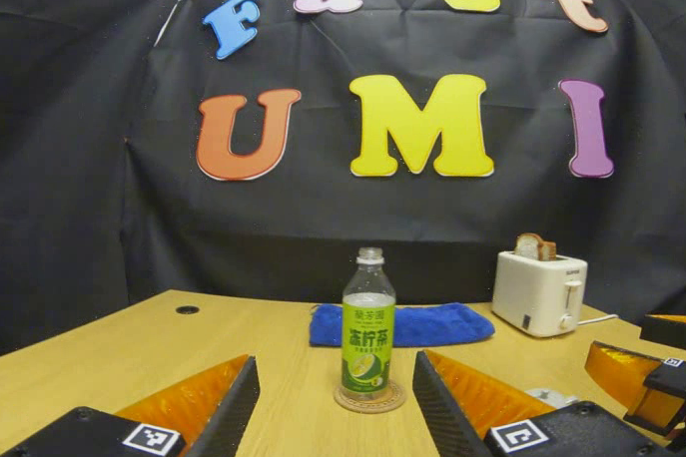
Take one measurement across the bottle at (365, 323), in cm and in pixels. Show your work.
Actual span ≈ 5.3 cm
Opposite edges: (343, 323), (394, 324)
Span in the image = √((394 - 343)² + (324 - 323)²) = 51 px
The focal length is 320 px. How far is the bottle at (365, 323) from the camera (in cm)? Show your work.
Distance from the camera = focal length · actual span / span in the image = 320 · 5.3 / 51 = 33.3 cm
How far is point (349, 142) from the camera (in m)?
0.714
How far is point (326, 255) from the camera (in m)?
0.717
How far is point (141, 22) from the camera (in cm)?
76.2
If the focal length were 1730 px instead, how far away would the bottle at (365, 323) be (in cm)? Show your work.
Distance from the camera = focal length · actual span / span in the image = 1730 · 5.3 / 51 = 179.8 cm
